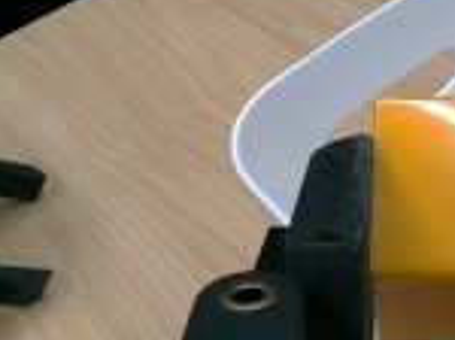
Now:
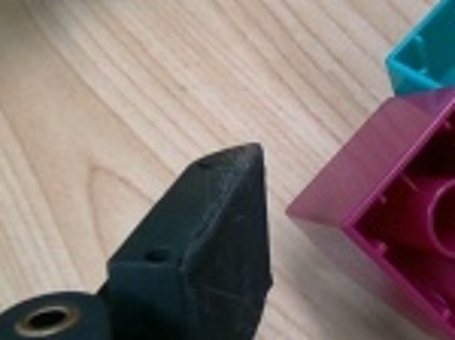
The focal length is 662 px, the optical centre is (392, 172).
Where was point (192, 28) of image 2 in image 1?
[83, 338]
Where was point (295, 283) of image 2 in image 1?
out of view
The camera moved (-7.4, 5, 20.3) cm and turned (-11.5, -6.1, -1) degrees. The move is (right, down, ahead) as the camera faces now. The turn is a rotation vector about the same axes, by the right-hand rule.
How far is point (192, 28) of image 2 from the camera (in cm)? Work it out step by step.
Same point in image 1: (83, 338)
Lens distortion: small
With the camera's turn undone = (83, 338) rotated by (11.5, 6.1, 1) degrees = (171, 193)
Parallax in y = 193 − 28 = 165 px
Pixels from centre = 193 − 172 = 21 px
Depth = (focal length × move down − pixels from centre × move ahead) / parallax = (662 × 5 − 21 × 20.3) / 165 = (3310 − 426.3) / 165 = 2883.7 / 165 = 17.5 cm
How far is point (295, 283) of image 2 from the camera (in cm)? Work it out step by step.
Same point in image 1: out of view, so can't triangulate
Estimated depth ≈ 12.8 cm
